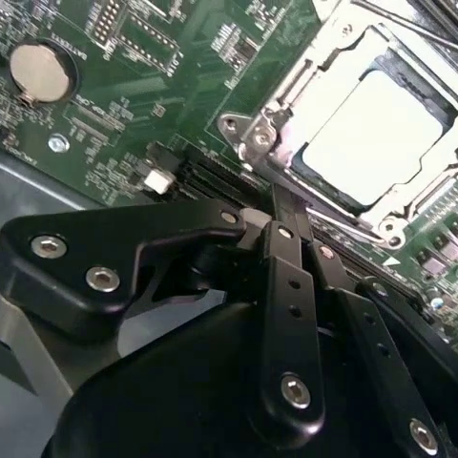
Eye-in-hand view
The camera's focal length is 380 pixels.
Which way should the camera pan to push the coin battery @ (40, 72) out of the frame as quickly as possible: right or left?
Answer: Right.
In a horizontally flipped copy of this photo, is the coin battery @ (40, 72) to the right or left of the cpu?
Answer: Right.
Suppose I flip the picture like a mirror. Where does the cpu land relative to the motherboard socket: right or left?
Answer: Left.
